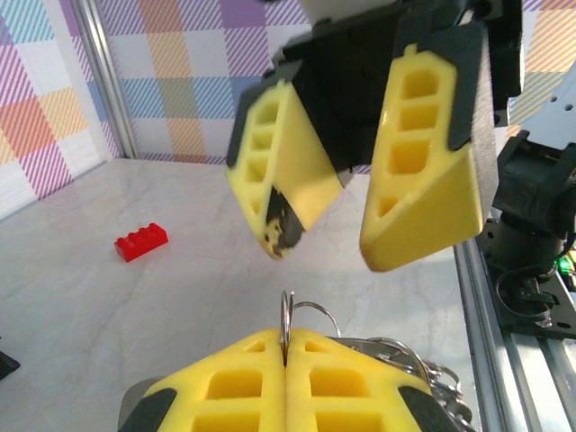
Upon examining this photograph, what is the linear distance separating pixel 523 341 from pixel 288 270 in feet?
0.82

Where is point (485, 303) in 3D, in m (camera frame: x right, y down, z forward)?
(0.212, 0.091, 0.367)

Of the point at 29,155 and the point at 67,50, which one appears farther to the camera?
the point at 67,50

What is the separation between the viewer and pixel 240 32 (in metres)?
0.67

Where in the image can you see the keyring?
(286, 317)

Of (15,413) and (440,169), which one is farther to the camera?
(15,413)

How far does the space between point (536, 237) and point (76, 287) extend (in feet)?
1.72

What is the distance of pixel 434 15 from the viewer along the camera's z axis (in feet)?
0.35

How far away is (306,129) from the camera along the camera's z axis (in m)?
0.14

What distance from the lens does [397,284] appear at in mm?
403

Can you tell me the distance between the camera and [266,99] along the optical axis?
0.444 feet

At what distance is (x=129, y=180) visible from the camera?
0.70 metres

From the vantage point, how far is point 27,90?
63.6 cm

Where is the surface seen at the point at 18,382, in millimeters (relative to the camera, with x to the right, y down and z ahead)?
(-246, 153, 326)

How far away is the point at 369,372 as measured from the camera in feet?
0.23

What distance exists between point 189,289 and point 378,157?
363mm

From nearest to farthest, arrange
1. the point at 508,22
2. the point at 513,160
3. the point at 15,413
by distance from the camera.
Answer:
the point at 508,22 < the point at 15,413 < the point at 513,160

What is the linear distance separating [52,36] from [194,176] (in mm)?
383
